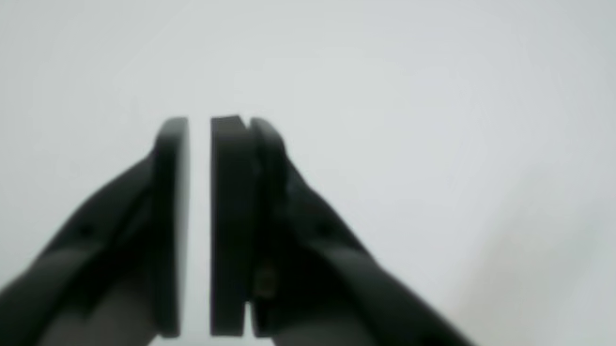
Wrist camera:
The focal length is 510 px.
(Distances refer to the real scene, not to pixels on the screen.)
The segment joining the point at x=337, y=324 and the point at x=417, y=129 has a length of 59.1 cm.
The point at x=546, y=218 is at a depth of 74.9 cm.
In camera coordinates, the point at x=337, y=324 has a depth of 7.7 cm.
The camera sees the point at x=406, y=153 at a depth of 65.6 cm.
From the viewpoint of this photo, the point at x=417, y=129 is 65.1 cm away.
